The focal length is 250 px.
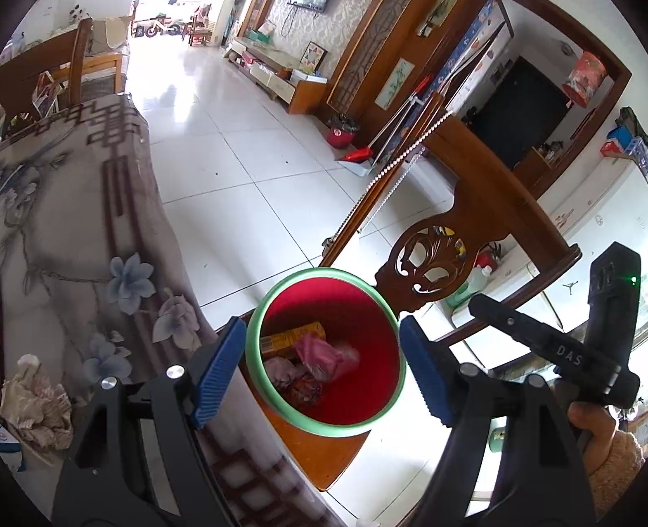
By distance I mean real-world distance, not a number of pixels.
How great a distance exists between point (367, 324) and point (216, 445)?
1.085 ft

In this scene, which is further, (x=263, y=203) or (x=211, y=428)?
(x=263, y=203)

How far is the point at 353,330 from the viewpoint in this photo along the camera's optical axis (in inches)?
18.36

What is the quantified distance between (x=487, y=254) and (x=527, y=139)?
2.300 metres

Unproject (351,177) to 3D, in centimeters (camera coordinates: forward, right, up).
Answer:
(184.3, 21.1, 65.0)

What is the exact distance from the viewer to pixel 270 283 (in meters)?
1.108

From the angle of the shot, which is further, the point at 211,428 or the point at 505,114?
the point at 505,114

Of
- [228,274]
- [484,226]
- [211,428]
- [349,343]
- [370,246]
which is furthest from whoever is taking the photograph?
[370,246]

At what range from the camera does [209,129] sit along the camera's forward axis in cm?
154.8

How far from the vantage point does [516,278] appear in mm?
1038

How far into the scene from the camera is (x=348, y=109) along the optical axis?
1.960m

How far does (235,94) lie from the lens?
1993 mm

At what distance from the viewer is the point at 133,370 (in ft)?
0.519

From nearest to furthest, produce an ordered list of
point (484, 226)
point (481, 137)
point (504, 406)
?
point (504, 406) < point (484, 226) < point (481, 137)

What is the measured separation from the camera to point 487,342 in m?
1.299

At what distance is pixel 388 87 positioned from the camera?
168.5 cm

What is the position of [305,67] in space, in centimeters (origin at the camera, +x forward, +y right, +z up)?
(207.3, -19.3, 204.4)

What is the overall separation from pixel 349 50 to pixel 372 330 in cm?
238.1

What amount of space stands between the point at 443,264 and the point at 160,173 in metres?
1.455

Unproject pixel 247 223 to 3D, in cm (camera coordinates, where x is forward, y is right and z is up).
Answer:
(123.3, -38.4, 20.1)

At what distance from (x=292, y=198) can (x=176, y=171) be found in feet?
2.372

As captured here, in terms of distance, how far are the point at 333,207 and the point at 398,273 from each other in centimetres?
109.7
